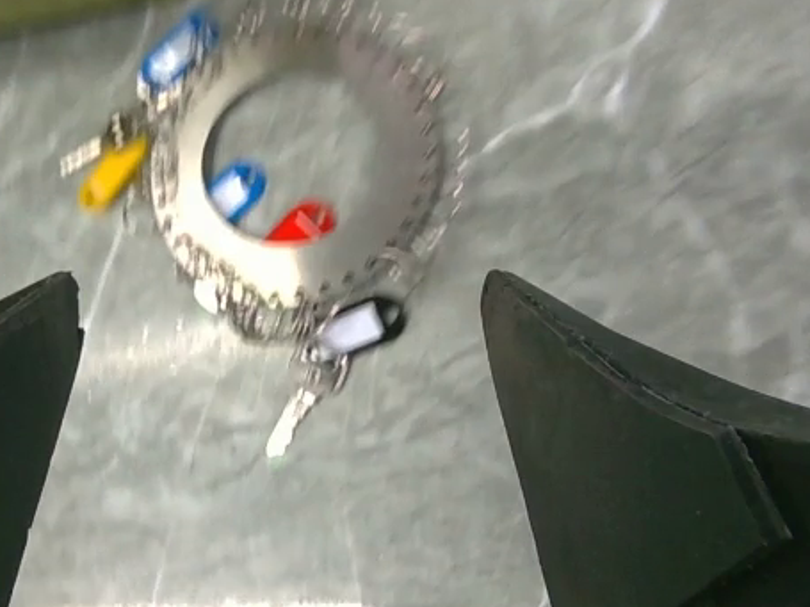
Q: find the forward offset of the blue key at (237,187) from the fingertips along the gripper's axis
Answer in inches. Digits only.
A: 6
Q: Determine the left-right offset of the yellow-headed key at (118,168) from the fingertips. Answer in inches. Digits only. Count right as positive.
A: -4
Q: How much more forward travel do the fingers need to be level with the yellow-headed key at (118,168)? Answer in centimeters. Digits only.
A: 16
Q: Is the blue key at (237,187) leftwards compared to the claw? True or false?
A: True.
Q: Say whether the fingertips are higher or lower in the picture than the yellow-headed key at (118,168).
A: Lower.
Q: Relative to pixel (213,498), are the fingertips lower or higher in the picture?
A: Higher.
